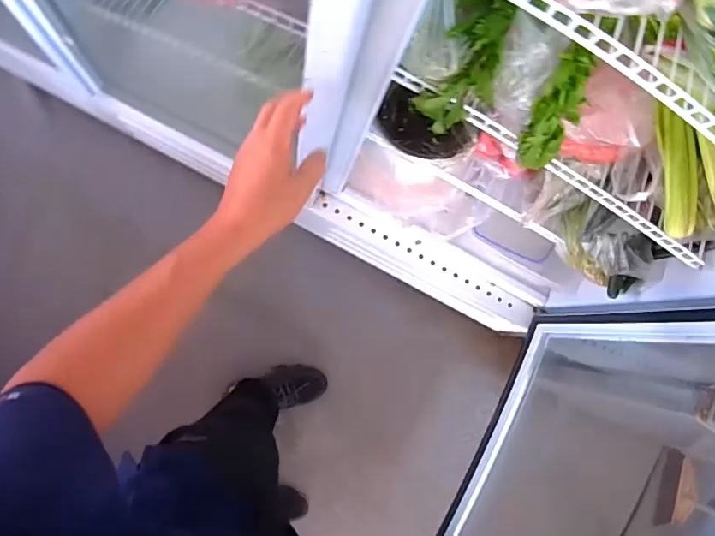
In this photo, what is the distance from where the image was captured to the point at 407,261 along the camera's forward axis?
3.918 feet

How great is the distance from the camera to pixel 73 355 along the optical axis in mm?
340

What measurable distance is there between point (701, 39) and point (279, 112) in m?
0.399

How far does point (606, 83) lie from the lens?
21.11 inches

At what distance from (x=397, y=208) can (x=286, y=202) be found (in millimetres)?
514

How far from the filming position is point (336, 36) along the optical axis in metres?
0.459

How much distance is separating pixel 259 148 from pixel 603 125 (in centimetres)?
38.9

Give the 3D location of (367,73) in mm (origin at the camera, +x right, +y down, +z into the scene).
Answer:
(11, -211, 549)

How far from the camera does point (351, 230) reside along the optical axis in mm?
1164

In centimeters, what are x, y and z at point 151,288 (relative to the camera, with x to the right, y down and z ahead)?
(-15.6, 1.6, 37.9)

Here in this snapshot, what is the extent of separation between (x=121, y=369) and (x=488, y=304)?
0.978m

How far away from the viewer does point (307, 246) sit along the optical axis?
137.4 centimetres

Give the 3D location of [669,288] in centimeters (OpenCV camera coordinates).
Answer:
(48.2, 3.3, 71.5)

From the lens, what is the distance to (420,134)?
0.800 m

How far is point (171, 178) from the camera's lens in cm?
140.9

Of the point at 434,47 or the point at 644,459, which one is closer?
the point at 434,47

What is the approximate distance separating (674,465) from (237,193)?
5.571 ft

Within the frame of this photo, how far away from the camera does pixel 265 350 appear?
1.382 meters

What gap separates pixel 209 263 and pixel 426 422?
1.200m
